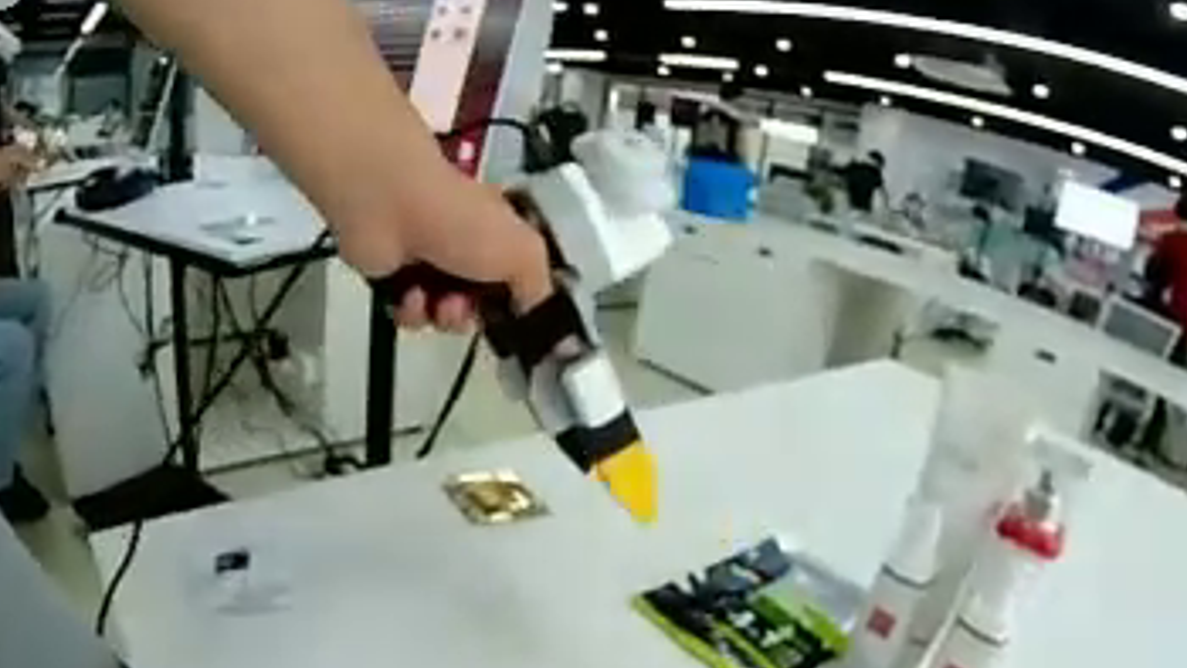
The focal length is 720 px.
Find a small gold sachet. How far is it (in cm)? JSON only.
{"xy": [486, 500], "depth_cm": 51.4}
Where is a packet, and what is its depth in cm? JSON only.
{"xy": [754, 608], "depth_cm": 42.7}
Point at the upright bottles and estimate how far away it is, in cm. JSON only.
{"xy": [978, 629], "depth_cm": 29.4}
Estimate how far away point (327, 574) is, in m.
0.403
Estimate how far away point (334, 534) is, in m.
0.443
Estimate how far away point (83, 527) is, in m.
1.477
